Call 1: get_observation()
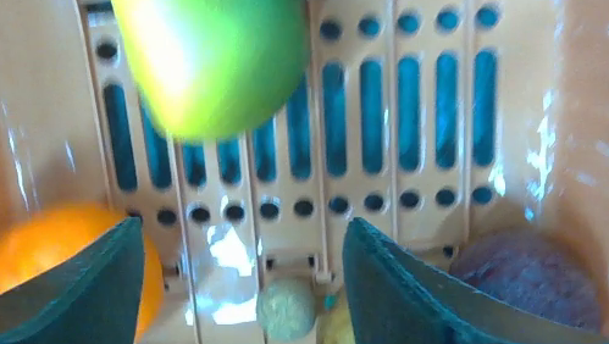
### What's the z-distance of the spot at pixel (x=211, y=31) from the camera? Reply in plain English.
15.0 centimetres.

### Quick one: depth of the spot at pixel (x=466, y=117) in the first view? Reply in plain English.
That's 23.2 centimetres.

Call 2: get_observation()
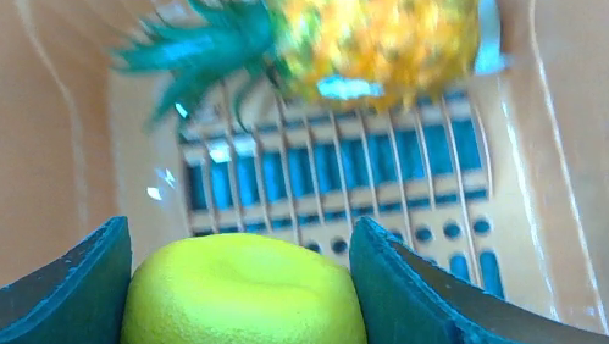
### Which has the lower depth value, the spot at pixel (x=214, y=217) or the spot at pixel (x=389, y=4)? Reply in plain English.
The closer one is the spot at pixel (x=389, y=4).

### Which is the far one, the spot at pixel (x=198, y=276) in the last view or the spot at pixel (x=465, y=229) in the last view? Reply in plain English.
Looks like the spot at pixel (x=465, y=229) in the last view.

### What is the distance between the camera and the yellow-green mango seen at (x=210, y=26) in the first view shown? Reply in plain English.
It's roughly 15.0 centimetres from the lens.

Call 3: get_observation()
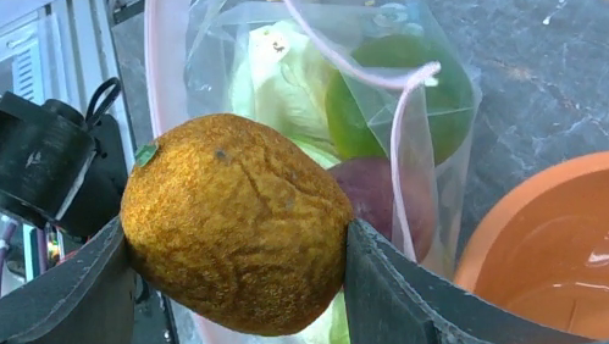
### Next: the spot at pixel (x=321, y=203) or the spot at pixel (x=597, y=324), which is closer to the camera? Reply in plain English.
The spot at pixel (x=321, y=203) is closer to the camera.

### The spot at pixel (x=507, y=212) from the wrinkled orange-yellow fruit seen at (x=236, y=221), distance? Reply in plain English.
Estimated: 14.5 centimetres.

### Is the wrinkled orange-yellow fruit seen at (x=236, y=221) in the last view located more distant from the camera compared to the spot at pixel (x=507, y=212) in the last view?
no

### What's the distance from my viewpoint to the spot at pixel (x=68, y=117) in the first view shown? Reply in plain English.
Looks like 22.3 centimetres.

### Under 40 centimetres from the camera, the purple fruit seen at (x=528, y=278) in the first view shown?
yes

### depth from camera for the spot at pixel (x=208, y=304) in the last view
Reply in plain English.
I'd say 12.3 centimetres.

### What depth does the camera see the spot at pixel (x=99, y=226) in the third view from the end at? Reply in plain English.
Somewhere near 20.5 centimetres.

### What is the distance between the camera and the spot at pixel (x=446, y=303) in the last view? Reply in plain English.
I'd estimate 8.9 centimetres.

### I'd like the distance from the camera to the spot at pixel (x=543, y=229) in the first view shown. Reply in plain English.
The camera is 23.9 centimetres from the spot at pixel (x=543, y=229) in the first view shown.

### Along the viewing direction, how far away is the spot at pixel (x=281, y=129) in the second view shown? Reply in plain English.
It's roughly 32.4 centimetres from the lens.

